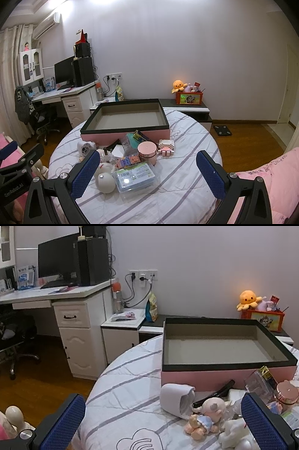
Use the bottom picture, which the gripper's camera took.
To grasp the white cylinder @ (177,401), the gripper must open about 2.2 inches.
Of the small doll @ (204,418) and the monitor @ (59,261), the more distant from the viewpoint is the monitor.
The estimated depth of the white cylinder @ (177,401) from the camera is 10.8 inches.
